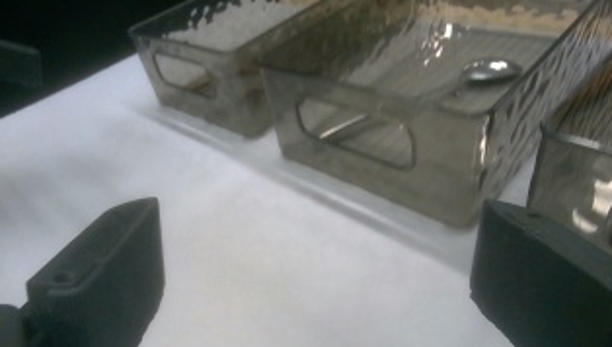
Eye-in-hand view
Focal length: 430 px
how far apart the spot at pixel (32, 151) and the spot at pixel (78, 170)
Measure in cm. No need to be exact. About 8 centimeters.
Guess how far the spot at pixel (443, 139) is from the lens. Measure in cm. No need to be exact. About 21 centimeters.
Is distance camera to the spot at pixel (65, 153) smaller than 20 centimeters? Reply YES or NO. NO.
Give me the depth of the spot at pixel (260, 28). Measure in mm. About 507 millimeters.
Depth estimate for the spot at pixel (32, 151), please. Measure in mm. About 397 millimeters.
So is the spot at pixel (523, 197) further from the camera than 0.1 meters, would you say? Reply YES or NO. YES.
